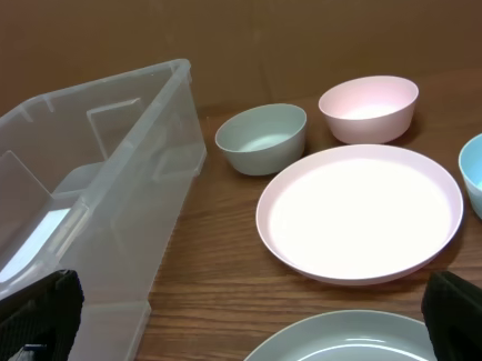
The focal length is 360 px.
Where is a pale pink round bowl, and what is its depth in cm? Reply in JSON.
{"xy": [365, 106], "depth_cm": 50.0}
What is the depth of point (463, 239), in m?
0.297
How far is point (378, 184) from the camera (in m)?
0.376
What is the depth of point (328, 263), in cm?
31.1
